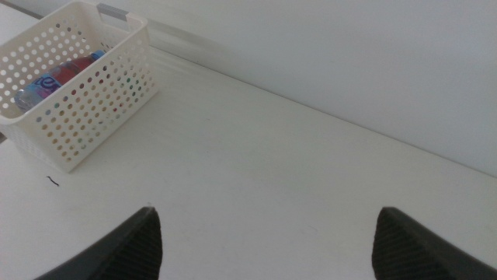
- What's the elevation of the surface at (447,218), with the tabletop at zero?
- It's 0.0 inches up.
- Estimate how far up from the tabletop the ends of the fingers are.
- The drop is 13.2 inches.
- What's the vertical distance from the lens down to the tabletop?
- The camera is at 17.6 inches.
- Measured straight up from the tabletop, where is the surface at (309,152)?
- Its height is 0.0 inches.
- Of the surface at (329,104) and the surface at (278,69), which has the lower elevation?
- It's the surface at (329,104).
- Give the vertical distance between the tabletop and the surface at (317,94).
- Its height is 1.1 inches.
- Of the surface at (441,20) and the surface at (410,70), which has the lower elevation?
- It's the surface at (410,70).
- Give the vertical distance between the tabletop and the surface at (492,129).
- Its height is 2.8 inches.
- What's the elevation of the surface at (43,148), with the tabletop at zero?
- Its height is 3.0 inches.
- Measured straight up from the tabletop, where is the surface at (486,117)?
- It's 3.5 inches up.
